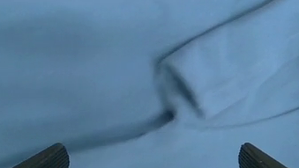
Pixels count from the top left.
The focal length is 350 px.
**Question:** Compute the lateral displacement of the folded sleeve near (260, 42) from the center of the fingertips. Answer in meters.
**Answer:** Maybe 0.087 meters right.

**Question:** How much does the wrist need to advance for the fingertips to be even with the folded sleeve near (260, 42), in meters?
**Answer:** I'd say 0.146 meters.

